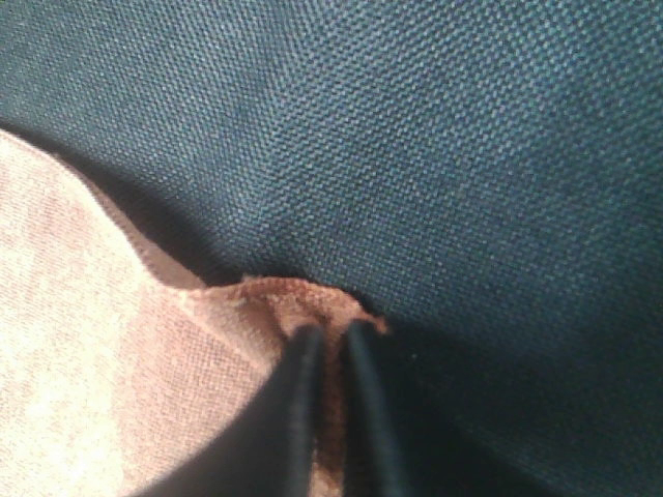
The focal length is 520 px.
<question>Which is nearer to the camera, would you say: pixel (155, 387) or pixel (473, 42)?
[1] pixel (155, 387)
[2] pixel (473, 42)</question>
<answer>2</answer>
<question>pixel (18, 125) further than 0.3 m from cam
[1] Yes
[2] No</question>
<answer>2</answer>
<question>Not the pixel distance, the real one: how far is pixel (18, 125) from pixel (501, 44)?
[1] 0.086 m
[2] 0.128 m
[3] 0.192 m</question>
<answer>2</answer>
